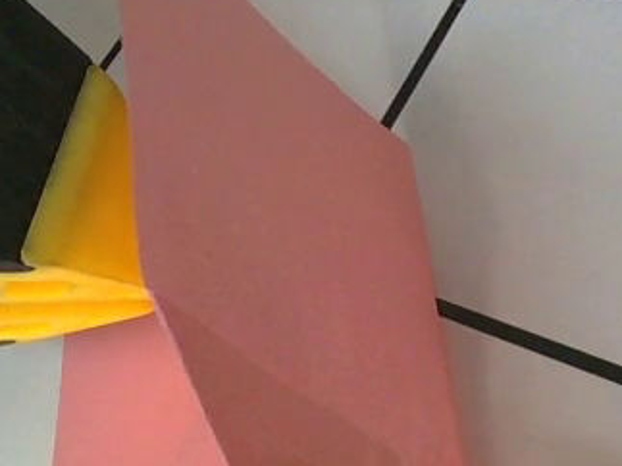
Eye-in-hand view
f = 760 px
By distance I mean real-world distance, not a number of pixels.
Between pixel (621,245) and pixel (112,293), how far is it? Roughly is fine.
roughly 11 centimetres

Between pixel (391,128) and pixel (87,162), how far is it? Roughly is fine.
roughly 10 centimetres

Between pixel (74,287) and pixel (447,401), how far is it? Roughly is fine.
roughly 8 centimetres

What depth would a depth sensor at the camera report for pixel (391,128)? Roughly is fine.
The depth is 20 centimetres.

